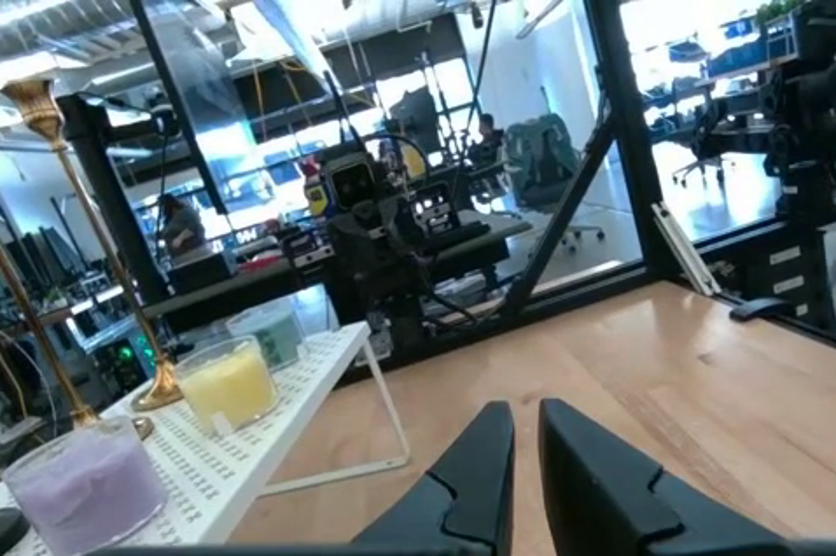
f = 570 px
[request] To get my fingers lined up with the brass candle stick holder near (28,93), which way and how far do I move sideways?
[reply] 0.310 m to the left
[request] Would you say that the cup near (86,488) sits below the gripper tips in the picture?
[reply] yes
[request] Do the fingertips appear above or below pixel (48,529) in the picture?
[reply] above
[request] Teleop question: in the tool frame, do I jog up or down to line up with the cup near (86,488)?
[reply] down
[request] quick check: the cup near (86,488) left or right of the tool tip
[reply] left
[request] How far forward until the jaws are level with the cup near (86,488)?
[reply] 0.097 m
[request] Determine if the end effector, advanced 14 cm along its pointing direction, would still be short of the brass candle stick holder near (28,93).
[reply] yes
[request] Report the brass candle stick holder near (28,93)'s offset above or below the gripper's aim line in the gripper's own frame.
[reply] 0.071 m up
